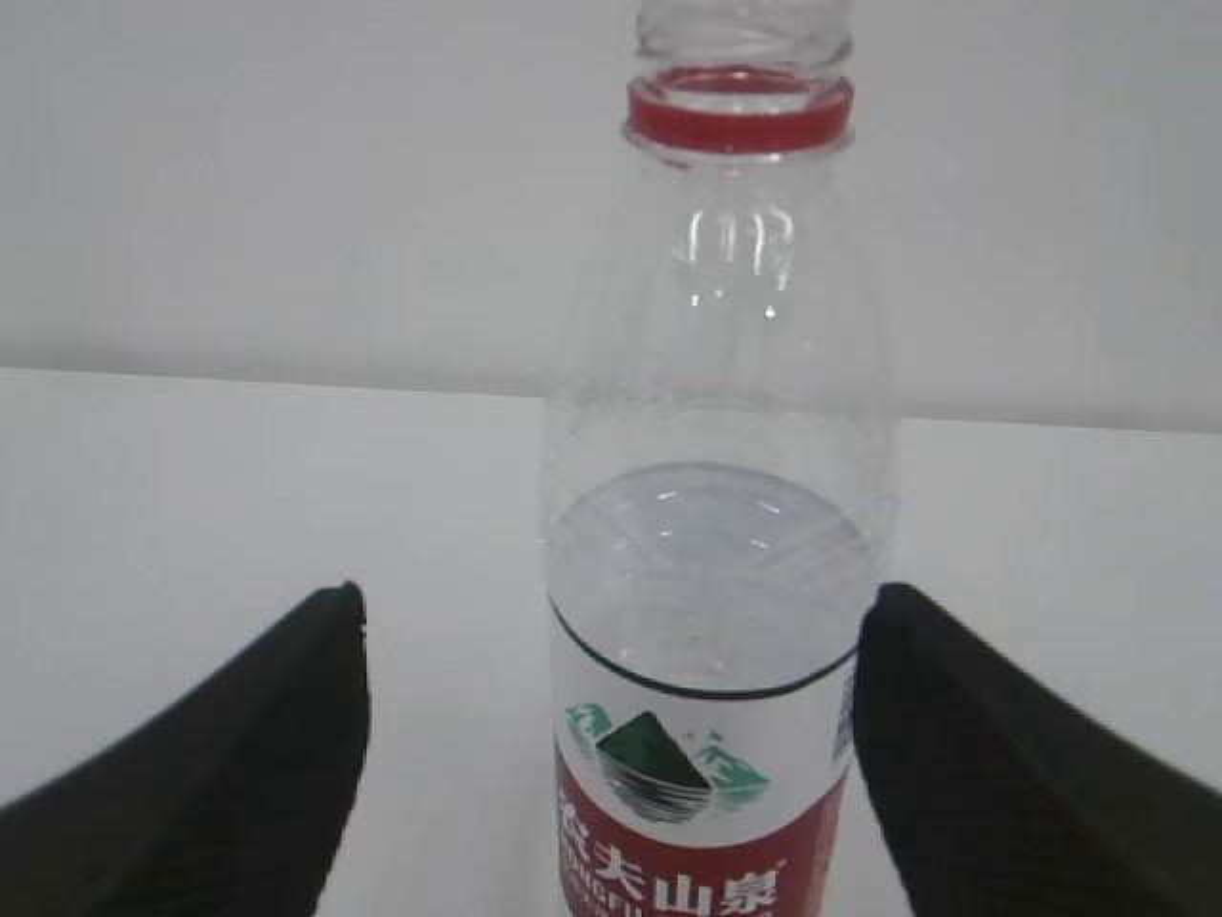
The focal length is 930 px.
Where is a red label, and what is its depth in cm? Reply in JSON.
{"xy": [697, 870], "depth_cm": 17.4}
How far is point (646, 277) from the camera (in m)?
0.429
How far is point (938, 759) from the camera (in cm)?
9.3
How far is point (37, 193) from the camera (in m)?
0.441
